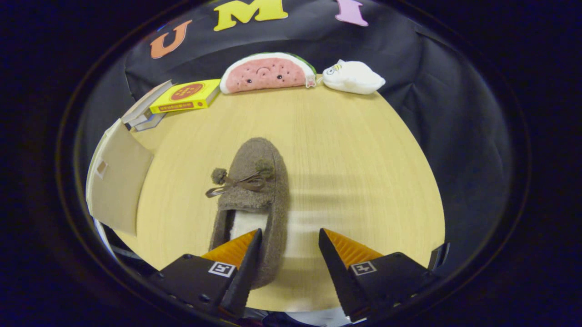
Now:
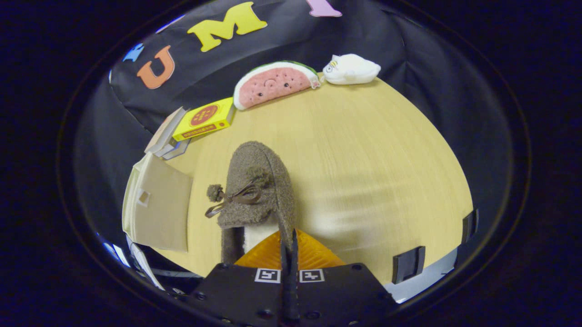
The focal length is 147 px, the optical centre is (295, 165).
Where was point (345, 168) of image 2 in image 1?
[318, 175]
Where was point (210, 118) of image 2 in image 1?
[191, 95]
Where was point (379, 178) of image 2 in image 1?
[355, 193]
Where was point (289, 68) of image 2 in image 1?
[289, 61]
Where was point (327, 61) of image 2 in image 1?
[331, 64]
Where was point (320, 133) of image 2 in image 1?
[299, 132]
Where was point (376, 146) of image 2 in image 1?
[358, 158]
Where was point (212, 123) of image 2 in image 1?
[191, 101]
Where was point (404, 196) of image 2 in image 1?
[379, 218]
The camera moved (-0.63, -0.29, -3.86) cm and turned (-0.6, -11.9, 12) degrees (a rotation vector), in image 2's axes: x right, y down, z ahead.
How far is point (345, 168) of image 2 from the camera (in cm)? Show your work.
Same point in image 1: (318, 175)
Lens distortion: small
Corrected for the turn = (318, 175) rotated by (0.6, 11.9, -12) degrees = (352, 165)
Parallax in x = 352 - 345 = 7 px, too small to triangulate
Depth: about 25.4 cm
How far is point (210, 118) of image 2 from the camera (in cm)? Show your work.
Same point in image 1: (191, 95)
Lens distortion: too large to triangulate
Depth: about 43.7 cm
